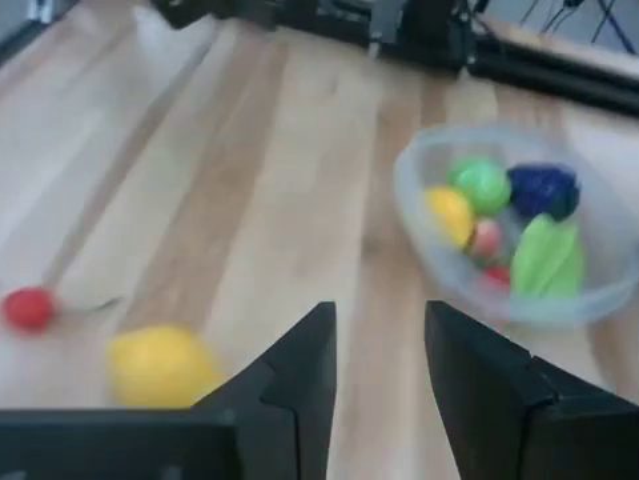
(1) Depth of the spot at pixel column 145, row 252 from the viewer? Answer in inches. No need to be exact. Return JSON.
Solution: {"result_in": 11}
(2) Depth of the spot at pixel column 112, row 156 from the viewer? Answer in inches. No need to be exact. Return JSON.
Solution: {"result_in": 13}
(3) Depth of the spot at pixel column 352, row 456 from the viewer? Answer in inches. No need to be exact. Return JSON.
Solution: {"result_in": 9}
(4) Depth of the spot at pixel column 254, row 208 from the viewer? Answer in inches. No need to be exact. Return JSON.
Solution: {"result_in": 13}
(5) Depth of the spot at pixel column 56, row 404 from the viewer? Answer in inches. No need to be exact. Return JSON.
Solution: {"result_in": 9}
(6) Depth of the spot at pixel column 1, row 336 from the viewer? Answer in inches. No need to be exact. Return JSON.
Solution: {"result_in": 9}
